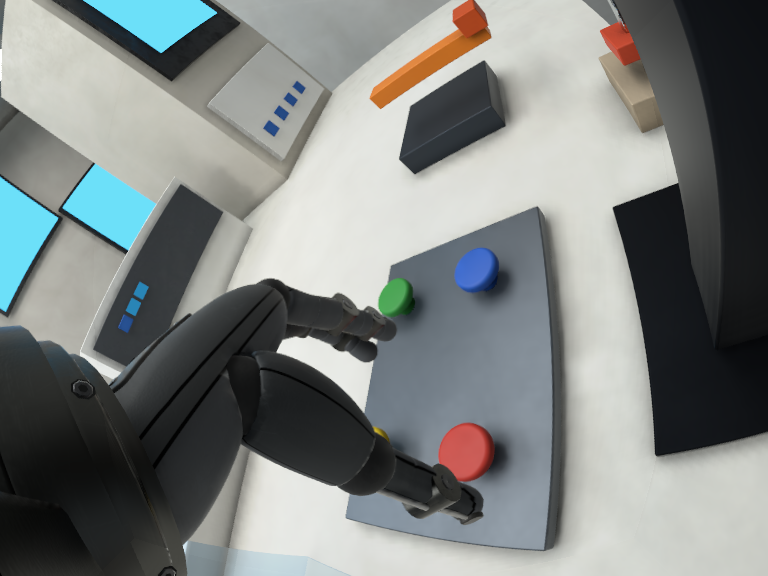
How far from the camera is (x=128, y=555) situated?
29 mm

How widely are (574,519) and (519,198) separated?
0.320 meters

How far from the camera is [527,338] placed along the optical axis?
0.278m

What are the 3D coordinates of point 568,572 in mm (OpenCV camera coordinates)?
(123, 190, 174)

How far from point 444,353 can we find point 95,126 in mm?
1472

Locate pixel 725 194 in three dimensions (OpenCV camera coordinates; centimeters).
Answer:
(11.2, -3.1, 8.2)

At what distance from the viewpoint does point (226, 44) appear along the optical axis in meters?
1.092

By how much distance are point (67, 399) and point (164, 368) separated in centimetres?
2.6

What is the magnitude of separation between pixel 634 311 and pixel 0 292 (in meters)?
3.433

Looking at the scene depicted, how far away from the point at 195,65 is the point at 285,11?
151.5 cm

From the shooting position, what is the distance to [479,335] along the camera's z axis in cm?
31.5

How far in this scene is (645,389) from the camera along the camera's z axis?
0.205 meters

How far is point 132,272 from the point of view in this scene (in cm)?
82.6

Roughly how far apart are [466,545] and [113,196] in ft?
11.753

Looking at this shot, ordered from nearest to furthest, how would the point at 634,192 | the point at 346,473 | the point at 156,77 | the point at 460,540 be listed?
the point at 346,473 < the point at 460,540 < the point at 634,192 < the point at 156,77

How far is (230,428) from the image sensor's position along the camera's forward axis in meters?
0.065

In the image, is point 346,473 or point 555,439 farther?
point 555,439

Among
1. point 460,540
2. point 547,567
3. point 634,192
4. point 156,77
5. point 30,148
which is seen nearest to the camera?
point 547,567

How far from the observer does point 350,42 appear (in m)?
2.159

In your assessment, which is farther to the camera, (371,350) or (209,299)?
(209,299)

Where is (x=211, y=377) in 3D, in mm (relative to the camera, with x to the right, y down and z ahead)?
(-35, 18, 67)

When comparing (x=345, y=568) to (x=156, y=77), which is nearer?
(x=345, y=568)

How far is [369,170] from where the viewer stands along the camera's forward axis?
71.2 cm
